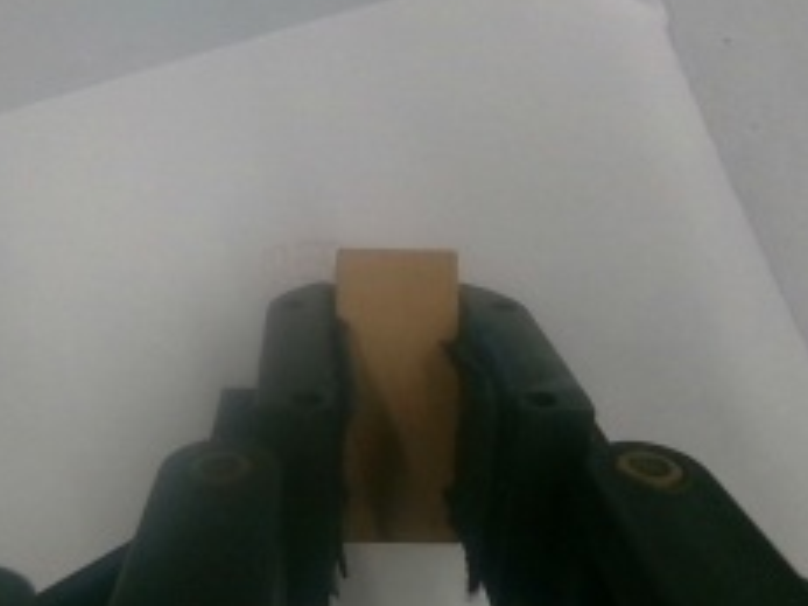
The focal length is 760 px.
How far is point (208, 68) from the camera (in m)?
0.12
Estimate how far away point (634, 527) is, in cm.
6.3
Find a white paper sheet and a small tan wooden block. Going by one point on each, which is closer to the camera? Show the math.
White paper sheet: at (15, 271), depth ≈ 11.3 cm
Small tan wooden block: at (397, 285), depth ≈ 9.2 cm
Comparison: 9.2 < 11.3
Closer to the camera: small tan wooden block
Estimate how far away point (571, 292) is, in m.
0.12
